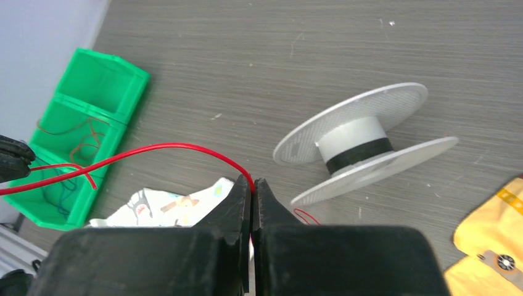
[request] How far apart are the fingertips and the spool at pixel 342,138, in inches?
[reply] 7.4 inches.
